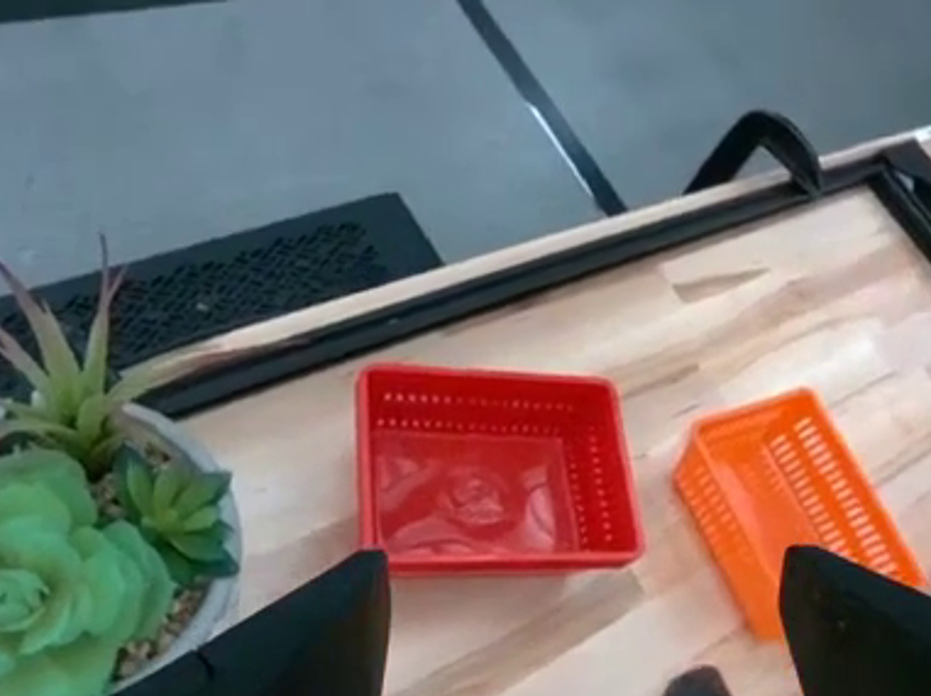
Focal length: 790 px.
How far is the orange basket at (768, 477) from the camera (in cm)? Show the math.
True size ≈ 11.9 cm
Edges: (714, 554), (863, 476)
Size in pixels = √((863 - 714)² + (554 - 476)²) = 168 px
Depth = focal length · true size / size in pixels = 790 · 11.9 / 168 = 56.0 cm
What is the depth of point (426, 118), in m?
1.83
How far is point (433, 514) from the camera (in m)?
0.47
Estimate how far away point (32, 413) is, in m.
0.28
